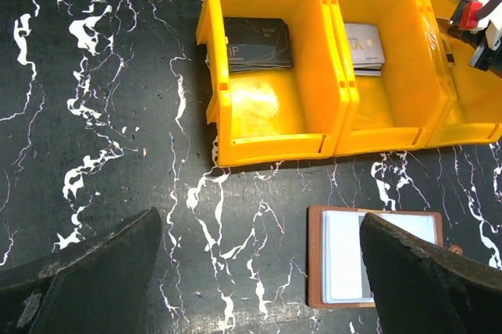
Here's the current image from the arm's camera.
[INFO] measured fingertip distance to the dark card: 10.8 inches.
